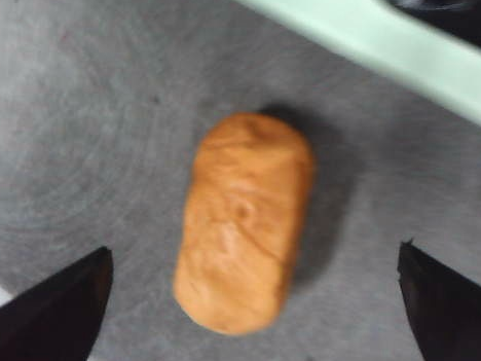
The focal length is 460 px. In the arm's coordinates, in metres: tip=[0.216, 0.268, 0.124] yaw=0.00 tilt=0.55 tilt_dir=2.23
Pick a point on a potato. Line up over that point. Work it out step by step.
Potato: at (245, 222)
Going straight down, the gripper lands at: (331, 225)
Gap right in the picture ≈ -0.025 m
Gap up in the picture ≈ 0.004 m
Picture right, in the arm's axes = (cos(yaw), sin(yaw)) = (cos(0.00), sin(0.00)) = (1.000, 0.000)
Picture up, in the arm's axes = (-sin(yaw), cos(yaw)) = (0.000, 1.000)
Move = gap right * picture right + gap up * picture up = -0.025 * (1.000, 0.000) + 0.004 * (0.000, 1.000) = (-0.025, 0.004) m
New position = tip + move = (0.216, 0.268) + (-0.025, 0.004) = (0.191, 0.272) m
Length of the move = sqrt((-0.025)^2 + 0.004^2) = 0.025 m
Lined up already (within 0.02 m)? 0.025 >= 0.02, so no
